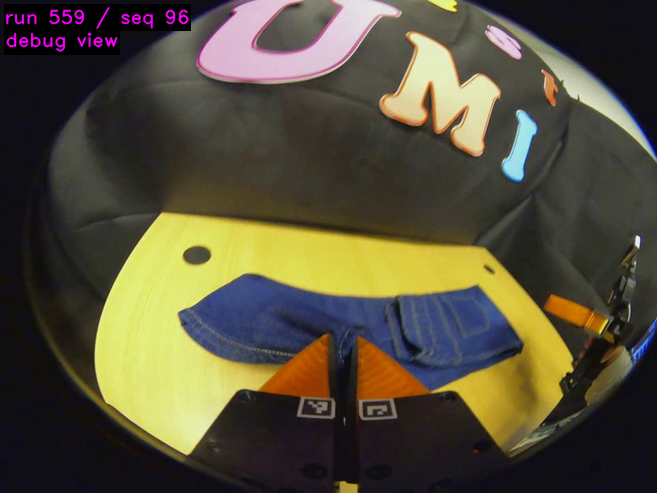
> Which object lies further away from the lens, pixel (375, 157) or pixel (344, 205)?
pixel (344, 205)
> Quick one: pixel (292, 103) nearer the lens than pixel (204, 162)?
yes
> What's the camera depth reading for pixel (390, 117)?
32cm
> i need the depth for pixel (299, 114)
30cm
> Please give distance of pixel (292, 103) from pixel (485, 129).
44cm
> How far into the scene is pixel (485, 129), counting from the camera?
35cm
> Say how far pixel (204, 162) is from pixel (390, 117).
35cm
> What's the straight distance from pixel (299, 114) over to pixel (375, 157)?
17cm
